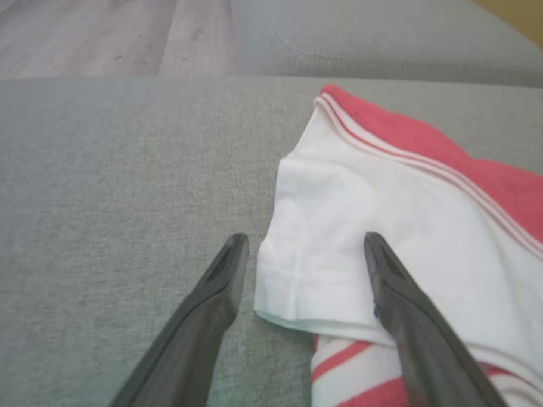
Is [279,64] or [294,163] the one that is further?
[279,64]

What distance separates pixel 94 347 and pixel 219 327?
57 mm

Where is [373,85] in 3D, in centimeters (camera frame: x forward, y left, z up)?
(26.5, -9.4, 10.9)

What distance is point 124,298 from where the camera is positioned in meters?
0.115

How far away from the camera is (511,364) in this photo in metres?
0.070

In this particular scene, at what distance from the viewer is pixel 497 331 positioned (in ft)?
0.248

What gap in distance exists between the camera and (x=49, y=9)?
1.365 meters

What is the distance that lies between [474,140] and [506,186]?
0.213ft

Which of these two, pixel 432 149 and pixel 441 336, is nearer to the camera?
pixel 441 336

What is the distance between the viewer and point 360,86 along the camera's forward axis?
261 millimetres

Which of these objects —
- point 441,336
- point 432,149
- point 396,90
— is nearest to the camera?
point 441,336

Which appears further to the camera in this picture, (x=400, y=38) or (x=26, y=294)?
(x=400, y=38)

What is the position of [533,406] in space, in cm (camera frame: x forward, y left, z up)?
(6.5, -7.1, -5.5)

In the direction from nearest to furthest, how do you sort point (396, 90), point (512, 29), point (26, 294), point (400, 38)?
point (26, 294) → point (396, 90) → point (400, 38) → point (512, 29)

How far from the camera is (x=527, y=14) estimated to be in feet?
1.859

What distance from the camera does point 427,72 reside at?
0.417 metres

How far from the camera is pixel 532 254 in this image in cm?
10.6

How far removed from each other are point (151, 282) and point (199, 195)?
0.050m

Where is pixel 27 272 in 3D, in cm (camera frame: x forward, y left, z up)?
(12.3, 9.8, -2.8)

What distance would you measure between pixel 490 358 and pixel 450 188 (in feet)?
0.247

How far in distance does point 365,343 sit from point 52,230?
0.140 meters

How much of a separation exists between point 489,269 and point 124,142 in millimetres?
196

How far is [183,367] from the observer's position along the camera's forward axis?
0.200 feet
